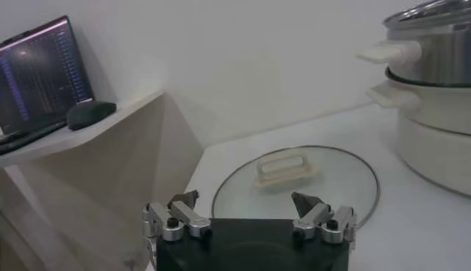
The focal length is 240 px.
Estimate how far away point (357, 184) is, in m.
0.377
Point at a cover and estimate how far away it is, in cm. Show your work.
Location: (295, 185)
Edge pixels: (225, 178), (379, 190)
Span in the image = √((379 - 225)² + (190 - 178)²) = 154 px
Actual span ≈ 27.9 cm
Depth = focal length · actual span / span in the image = 240 · 27.9 / 154 = 43.5 cm
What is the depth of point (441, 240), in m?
0.263
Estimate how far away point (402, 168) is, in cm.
37.9
